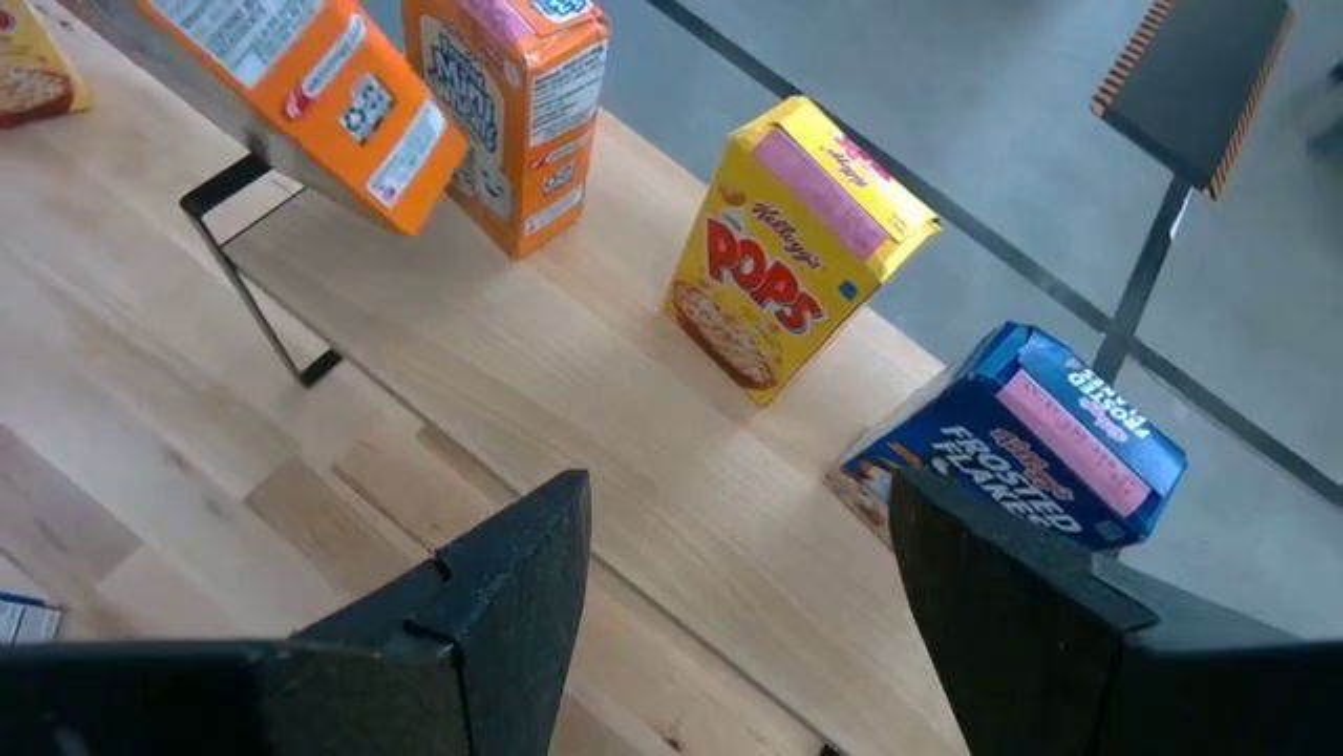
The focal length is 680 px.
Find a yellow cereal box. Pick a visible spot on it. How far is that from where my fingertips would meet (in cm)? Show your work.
Where the fingertips would meet: pixel (750, 494), depth: about 10.9 cm
Yellow cereal box: pixel (808, 223), depth: about 23.7 cm
Forward = object depth - fingertip depth = 23.7 - 10.9 = 12.8 cm
Right of the fingertips: about 3.3 cm
Down from the fingertips: about -7.2 cm
Total distance = sqrt(forward^2 + right^2 + down^2) = sqrt(12.8^2 + 3.3^2 + (-7.2)^2) = 15.1 cm
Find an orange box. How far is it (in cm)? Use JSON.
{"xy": [286, 66], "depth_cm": 16.8}
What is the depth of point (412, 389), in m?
0.295
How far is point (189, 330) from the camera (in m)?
0.423
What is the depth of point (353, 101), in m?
0.190
